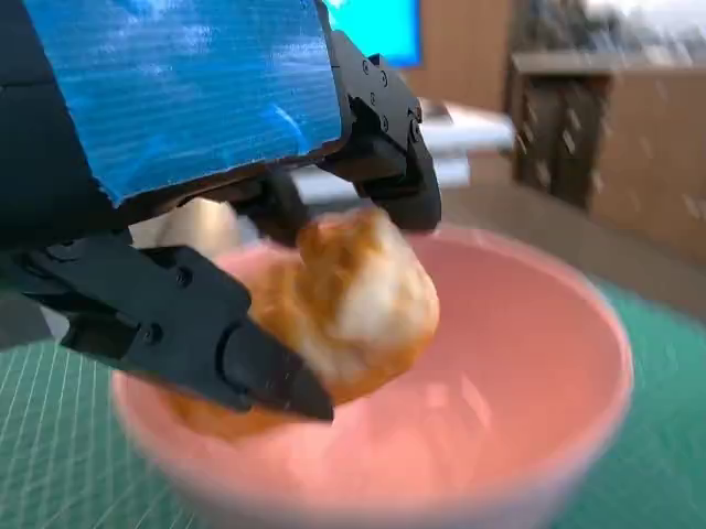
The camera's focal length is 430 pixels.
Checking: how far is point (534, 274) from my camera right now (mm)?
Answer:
roughly 231 millimeters
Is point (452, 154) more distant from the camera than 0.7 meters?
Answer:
yep
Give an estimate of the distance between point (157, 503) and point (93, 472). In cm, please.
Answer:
roughly 4.6 centimeters
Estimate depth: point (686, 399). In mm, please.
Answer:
roughly 257 millimeters
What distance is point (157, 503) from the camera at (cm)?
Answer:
roughly 20.9 centimeters
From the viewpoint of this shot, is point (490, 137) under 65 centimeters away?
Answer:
nope
